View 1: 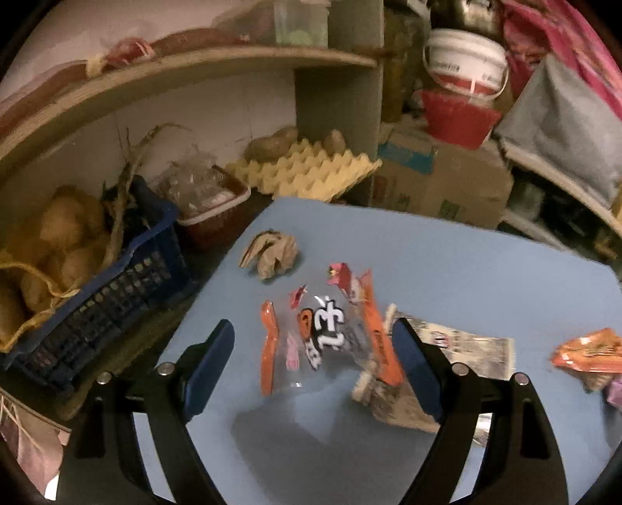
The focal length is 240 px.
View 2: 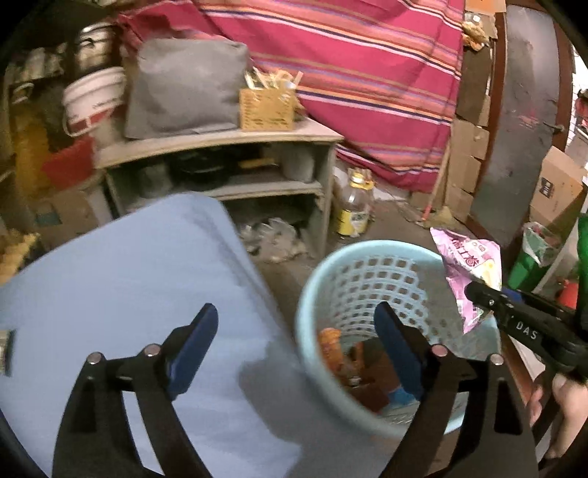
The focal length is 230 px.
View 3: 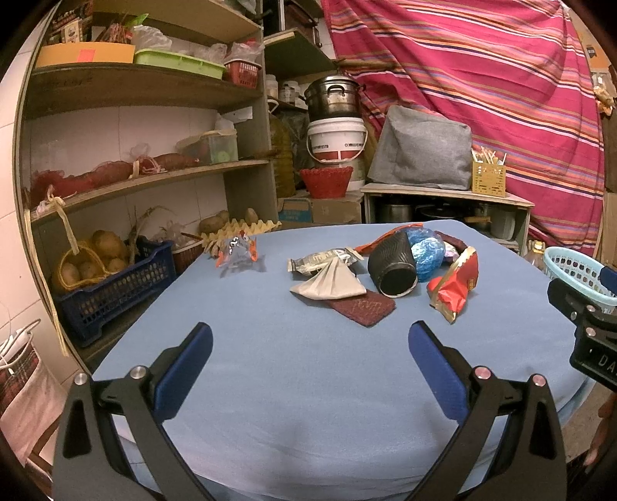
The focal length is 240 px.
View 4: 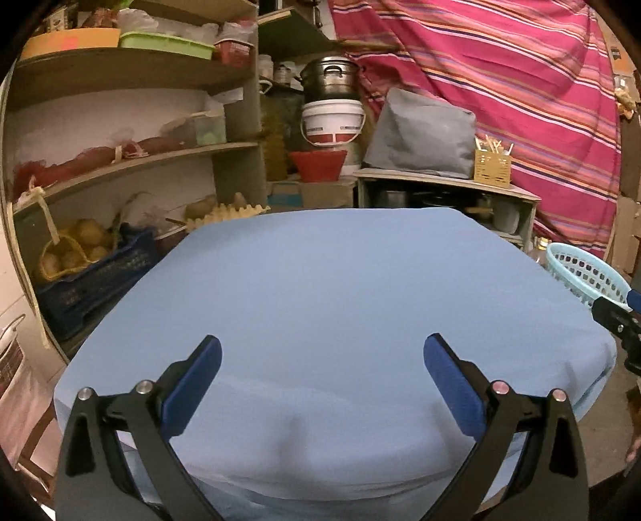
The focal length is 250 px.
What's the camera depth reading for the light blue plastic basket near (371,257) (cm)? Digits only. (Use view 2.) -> 29.6
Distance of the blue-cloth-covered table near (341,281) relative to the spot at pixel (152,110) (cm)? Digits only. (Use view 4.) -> 87.0
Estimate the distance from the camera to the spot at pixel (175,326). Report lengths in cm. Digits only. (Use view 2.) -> 19.7
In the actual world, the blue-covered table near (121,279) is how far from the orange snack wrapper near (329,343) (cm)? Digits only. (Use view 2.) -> 27.8
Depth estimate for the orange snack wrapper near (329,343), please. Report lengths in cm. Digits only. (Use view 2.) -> 22.1
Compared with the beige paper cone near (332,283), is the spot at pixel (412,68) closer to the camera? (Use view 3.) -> nope
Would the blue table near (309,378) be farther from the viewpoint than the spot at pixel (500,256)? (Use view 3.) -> nope
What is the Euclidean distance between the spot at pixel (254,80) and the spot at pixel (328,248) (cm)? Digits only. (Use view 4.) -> 78.3
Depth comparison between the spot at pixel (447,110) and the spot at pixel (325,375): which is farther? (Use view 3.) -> spot at pixel (447,110)
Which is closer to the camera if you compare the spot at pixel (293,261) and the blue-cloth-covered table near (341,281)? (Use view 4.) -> blue-cloth-covered table near (341,281)
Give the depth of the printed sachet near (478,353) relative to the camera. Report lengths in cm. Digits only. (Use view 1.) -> 13.4
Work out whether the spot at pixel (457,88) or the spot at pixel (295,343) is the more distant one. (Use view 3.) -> spot at pixel (457,88)
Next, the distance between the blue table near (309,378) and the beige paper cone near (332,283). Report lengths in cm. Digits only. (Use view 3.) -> 13.8
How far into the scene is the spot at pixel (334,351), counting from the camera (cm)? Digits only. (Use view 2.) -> 22.3
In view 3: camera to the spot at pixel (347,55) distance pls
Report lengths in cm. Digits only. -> 102.9
